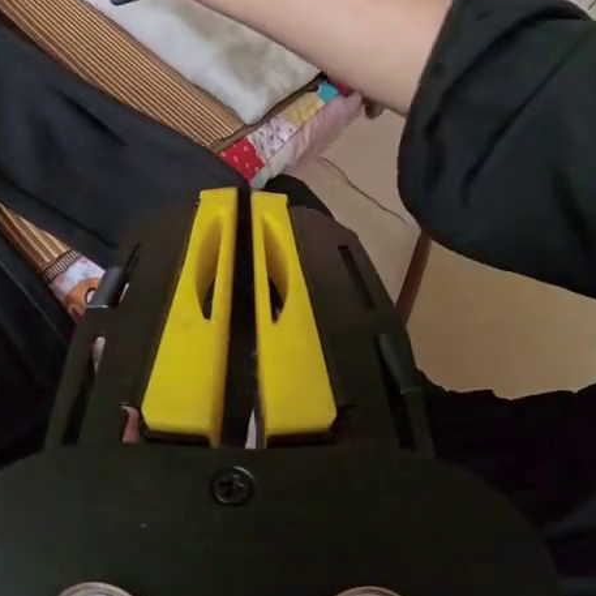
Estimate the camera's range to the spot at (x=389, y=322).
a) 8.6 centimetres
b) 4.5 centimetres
a
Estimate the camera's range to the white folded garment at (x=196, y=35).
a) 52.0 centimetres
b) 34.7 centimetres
b
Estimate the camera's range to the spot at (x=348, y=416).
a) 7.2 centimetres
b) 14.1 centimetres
a
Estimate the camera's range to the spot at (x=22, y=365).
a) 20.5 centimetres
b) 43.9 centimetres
a
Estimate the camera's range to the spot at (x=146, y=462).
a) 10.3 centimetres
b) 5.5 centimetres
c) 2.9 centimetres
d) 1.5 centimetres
b
